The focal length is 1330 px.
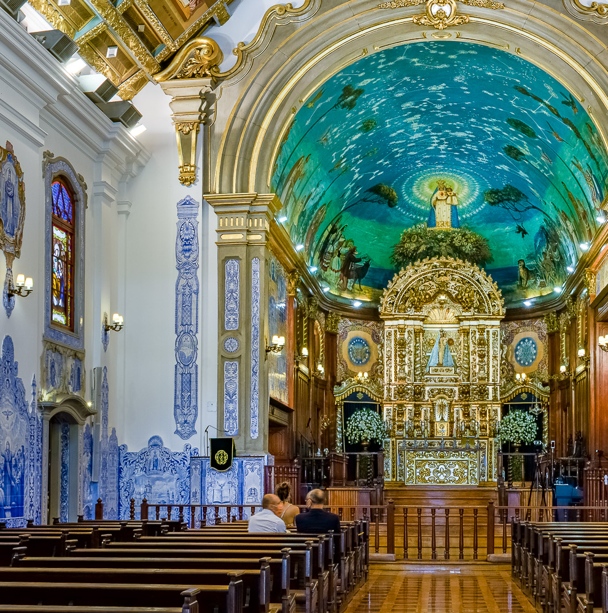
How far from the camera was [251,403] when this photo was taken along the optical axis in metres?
24.1

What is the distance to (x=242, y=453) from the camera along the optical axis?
78.6 ft

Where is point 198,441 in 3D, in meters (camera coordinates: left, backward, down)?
(1.82, -24.03, 2.34)

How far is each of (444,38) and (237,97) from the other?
4.12 meters

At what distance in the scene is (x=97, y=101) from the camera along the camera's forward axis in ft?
70.4

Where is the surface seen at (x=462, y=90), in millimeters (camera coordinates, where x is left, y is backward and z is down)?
(-3486, -29110, -4771)

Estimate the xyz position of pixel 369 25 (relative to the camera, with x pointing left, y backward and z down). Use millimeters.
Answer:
(-1188, -24304, -5183)

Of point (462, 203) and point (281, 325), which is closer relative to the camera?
point (281, 325)

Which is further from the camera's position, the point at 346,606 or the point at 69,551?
the point at 346,606

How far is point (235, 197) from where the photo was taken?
2426 centimetres

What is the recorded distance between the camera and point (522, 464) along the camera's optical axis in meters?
36.3

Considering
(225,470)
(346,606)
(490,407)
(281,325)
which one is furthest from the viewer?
(490,407)

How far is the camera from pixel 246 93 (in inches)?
959

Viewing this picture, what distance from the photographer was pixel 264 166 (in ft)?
80.1

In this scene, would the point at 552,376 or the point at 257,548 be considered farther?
the point at 552,376

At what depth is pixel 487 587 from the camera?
56.1ft

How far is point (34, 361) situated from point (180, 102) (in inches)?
266

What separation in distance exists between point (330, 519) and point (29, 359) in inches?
228

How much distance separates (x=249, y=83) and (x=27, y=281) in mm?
7481

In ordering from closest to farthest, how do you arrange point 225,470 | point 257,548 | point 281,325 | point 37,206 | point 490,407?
point 257,548 → point 37,206 → point 225,470 → point 281,325 → point 490,407

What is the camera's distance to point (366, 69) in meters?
26.4

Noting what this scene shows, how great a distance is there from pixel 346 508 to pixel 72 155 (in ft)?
34.2

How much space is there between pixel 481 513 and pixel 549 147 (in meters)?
8.37
